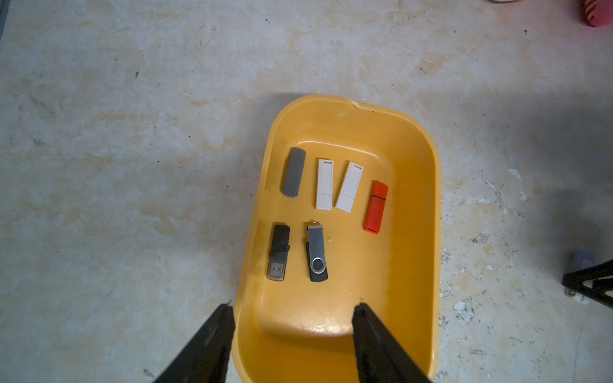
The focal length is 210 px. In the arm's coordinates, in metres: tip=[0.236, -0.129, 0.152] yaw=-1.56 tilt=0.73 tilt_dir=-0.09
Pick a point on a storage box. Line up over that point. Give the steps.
Storage box: at (435, 199)
Where the gripper would land: (286, 277)
Offset right in the picture: about 0.133 m
Offset up in the picture: about 0.067 m
Picture right, in the arm's axes = (cos(yaw), sin(yaw)) = (cos(-1.56), sin(-1.56)) = (0.011, -1.000)
Picture up, in the arm's axes = (-sin(yaw), cos(yaw)) = (1.000, 0.011)
Move = offset right * picture right + offset up * picture up = 0.133 * (0.011, -1.000) + 0.067 * (1.000, 0.011) = (0.068, -0.132) m
New position = tip + move = (0.236, -0.129) + (0.068, -0.132) = (0.304, -0.261) m
Length of the move = sqrt(0.068^2 + (-0.132)^2) = 0.148 m
Lined up before moving (within 0.02 m)? 0.148 >= 0.02, so no
